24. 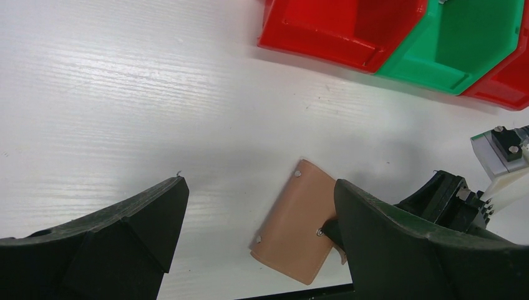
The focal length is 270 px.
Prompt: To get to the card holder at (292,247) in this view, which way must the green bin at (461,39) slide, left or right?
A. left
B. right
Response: A.

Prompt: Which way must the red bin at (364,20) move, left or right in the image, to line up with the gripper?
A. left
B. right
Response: A.

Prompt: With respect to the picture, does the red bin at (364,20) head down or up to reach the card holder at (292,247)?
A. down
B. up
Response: A.

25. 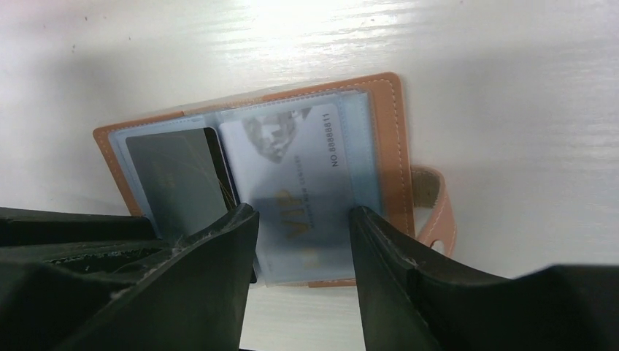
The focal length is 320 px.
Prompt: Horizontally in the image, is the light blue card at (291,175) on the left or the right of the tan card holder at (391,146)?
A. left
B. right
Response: A.

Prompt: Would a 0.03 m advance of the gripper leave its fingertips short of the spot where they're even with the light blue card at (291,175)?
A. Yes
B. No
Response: B.

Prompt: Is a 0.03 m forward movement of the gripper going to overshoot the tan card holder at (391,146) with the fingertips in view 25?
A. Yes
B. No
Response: A.

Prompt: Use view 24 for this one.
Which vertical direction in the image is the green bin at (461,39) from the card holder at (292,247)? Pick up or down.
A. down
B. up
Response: B.

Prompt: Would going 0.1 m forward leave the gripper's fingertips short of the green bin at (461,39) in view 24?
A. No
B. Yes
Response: B.

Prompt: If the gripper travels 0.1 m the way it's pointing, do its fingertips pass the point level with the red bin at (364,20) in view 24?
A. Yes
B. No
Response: B.

